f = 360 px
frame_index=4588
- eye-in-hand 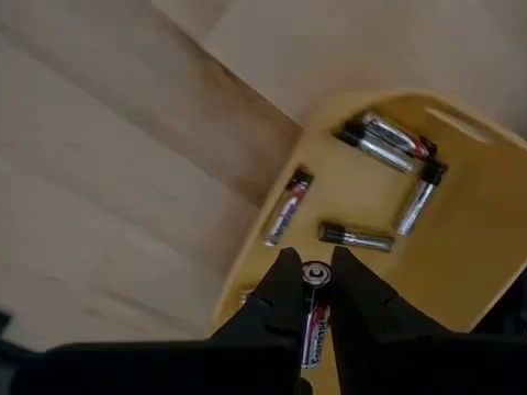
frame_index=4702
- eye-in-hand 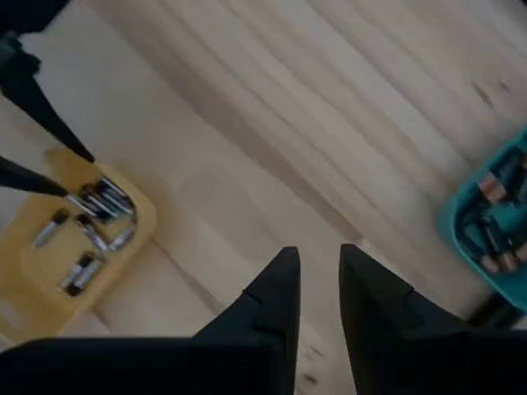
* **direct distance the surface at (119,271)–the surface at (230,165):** 14.5 centimetres
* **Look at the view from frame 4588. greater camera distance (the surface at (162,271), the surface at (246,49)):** the surface at (162,271)
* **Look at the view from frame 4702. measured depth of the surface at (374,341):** 6.8 centimetres
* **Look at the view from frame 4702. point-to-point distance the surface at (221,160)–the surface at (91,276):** 16.5 centimetres
